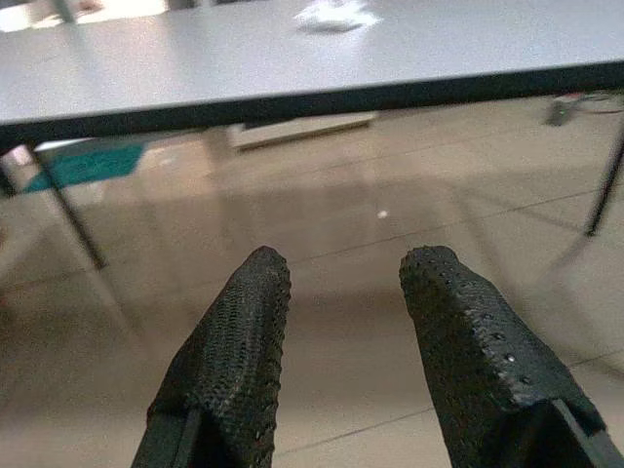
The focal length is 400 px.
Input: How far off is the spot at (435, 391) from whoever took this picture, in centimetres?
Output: 7.9 cm
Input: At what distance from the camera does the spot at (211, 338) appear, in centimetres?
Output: 6.4 cm
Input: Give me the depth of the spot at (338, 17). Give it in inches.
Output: 18.2 in
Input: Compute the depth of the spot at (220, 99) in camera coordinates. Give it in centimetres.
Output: 32.1 cm
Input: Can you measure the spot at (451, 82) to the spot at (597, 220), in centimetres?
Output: 94.9 cm
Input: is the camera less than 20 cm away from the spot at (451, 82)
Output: Nope
